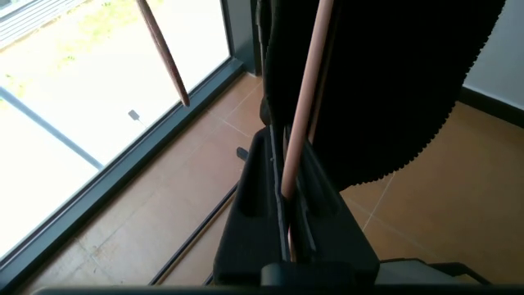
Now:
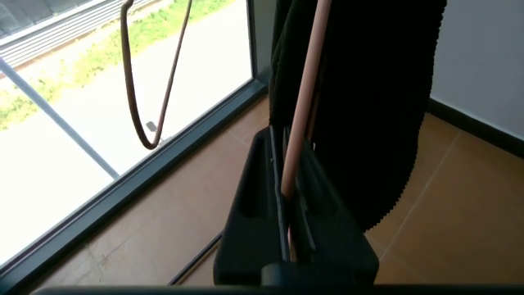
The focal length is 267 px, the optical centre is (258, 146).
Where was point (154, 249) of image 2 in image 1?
[146, 236]
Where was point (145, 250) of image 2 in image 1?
[137, 237]
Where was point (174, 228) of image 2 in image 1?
[165, 213]
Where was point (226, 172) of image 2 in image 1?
[211, 154]
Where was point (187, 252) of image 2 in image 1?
[179, 236]
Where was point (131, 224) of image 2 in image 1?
[120, 214]
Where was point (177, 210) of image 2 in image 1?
[165, 195]
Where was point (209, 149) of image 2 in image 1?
[192, 132]
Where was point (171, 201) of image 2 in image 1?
[159, 188]
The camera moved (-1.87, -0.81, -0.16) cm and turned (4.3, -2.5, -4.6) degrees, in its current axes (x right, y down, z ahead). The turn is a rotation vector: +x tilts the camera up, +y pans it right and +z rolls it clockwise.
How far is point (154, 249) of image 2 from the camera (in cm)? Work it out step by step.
In image 1: (146, 236)
Lens distortion: small
Without the rotation = (146, 236) rotated by (-4.3, 2.5, 4.6) degrees = (149, 248)
Shift in x = 149 − 154 = -5 px, too small to triangulate
Estimated depth ≈ 113.6 cm
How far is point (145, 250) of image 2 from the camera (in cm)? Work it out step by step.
In image 1: (137, 237)
Lens distortion: small
Without the rotation = (137, 237) rotated by (-4.3, 2.5, 4.6) degrees = (140, 248)
Shift in x = 140 − 145 = -5 px, too small to triangulate
Estimated depth ≈ 113.6 cm
